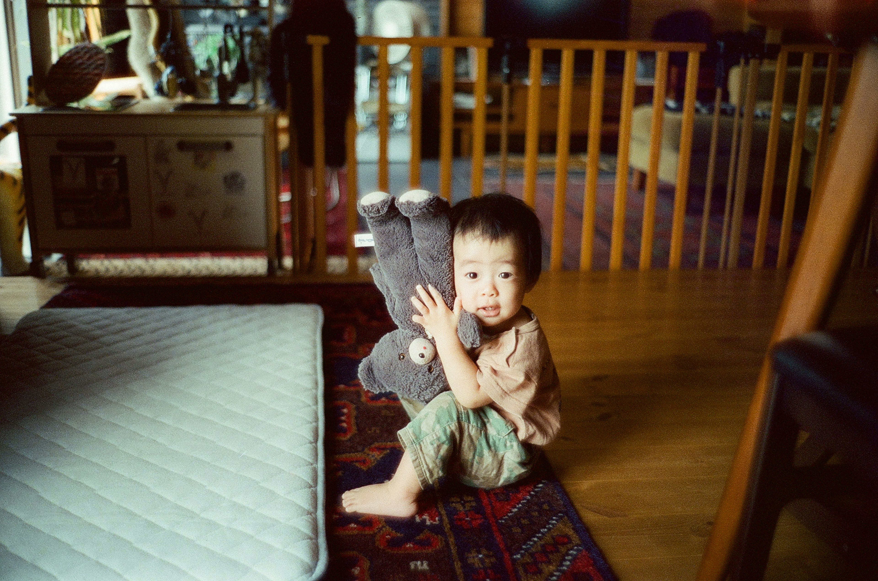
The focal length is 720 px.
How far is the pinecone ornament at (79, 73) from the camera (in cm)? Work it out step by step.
Opposite edges: (102, 48), (50, 100)
Physical span ≈ 23.1 cm
Apparent span = √((102 - 50)² + (100 - 48)²) = 74 px
Distance = focal length · physical span / apparent span = 720 · 23.1 / 74 = 224.8 cm
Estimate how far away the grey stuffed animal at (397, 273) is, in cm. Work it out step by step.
Opposite edges: (420, 189), (421, 404)
Physical span ≈ 35.3 cm
Apparent span = √((421 - 420)² + (404 - 189)²) = 215 px
Distance = focal length · physical span / apparent span = 720 · 35.3 / 215 = 118.2 cm
